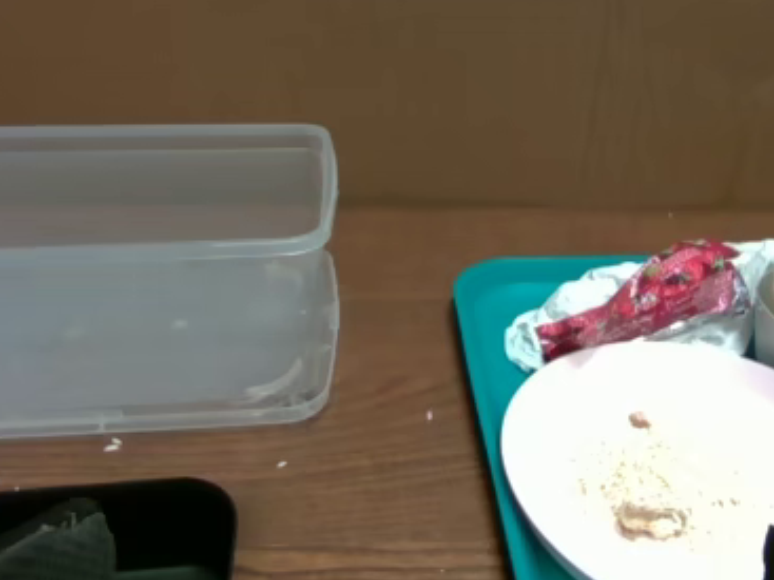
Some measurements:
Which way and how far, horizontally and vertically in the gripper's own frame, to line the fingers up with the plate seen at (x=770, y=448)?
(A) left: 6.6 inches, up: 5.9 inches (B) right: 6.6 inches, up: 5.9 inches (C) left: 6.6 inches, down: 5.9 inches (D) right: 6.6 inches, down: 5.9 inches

(D)

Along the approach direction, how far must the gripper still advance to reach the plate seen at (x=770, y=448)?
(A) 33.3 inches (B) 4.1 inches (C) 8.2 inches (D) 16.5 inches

(C)

